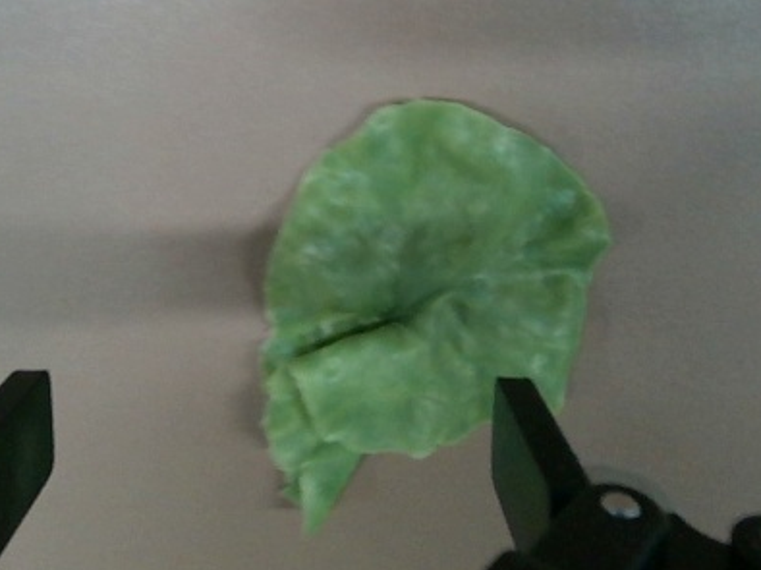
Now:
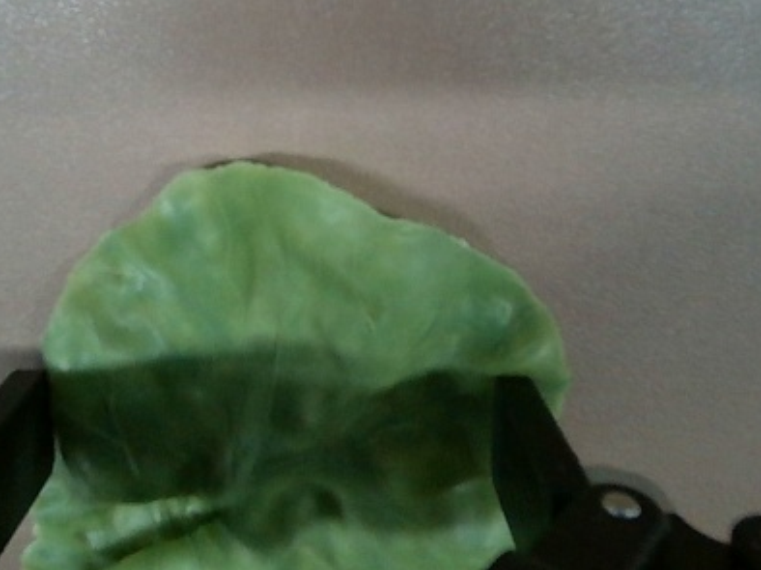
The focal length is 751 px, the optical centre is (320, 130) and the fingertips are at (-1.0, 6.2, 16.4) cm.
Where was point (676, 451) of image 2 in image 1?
[673, 288]
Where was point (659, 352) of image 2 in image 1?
[665, 226]
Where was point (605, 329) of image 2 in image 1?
[632, 209]
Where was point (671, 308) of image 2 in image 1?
[673, 198]
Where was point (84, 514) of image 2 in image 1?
[305, 322]
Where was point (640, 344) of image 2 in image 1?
[653, 221]
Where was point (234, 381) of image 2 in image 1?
[403, 235]
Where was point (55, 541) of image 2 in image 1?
[284, 339]
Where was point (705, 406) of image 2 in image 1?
[692, 260]
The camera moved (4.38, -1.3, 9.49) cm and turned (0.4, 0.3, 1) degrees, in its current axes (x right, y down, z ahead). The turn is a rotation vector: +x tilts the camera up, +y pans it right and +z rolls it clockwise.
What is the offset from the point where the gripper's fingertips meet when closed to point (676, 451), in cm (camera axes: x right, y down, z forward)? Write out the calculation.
Match in image 1: (673, 288)
Lens distortion: small
Without the rotation = (673, 288) rotated by (-0.4, -0.3, -1) degrees = (671, 287)
Parallax in y = 287 − 451 = -164 px
Pixels from centre = 287 − 130 = 157 px
Depth = (focal length × move down − pixels from centre × move ahead) ÷ parallax = (751 × (-1.3) − 157 × 9.49) ÷ (-164) = (-976.3 − 1489.93) ÷ (-164) = -2466.23 ÷ (-164) = 15.0 cm
Right of the camera = (x − centre x) × depth ÷ focal length = (676 − 320) × 15.0 ÷ 751 = 7.1 cm
Down from the camera = (y − centre y) × depth ÷ focal length = (451 − 130) × 15.0 ÷ 751 = 6.4 cm
From the fingertips = (right, down, depth) − fingertips = (7.1, 6.4, 15.0) − (-1.0, 6.2, 16.4) = (8.1, 0.2, -1.4) cm
Between the fingers? no
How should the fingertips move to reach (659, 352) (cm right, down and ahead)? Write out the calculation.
Match in image 1: (665, 226)
Lens distortion: small
Without the rotation = (665, 226) rotated by (-0.4, -0.3, -1) degrees = (662, 225)
Parallax in y = 225 − 352 = -127 px
Pixels from centre = 225 − 130 = 95 px
Depth = (focal length × move down − pixels from centre × move ahead) ÷ parallax = (751 × (-1.3) − 95 × 9.49) ÷ (-127) = (-976.3 − 901.55) ÷ (-127) = -1877.85 ÷ (-127) = 14.8 cm
Right of the camera = (x − centre x) × depth ÷ focal length = (659 − 320) × 14.8 ÷ 751 = 6.7 cm
Down from the camera = (y − centre y) × depth ÷ focal length = (352 − 130) × 14.8 ÷ 751 = 4.4 cm
From the fingertips = (right, down, depth) − fingertips = (6.7, 4.4, 14.8) − (-1.0, 6.2, 16.4) = (7.7, -1.8, -1.6) cm
Between the fingers? no
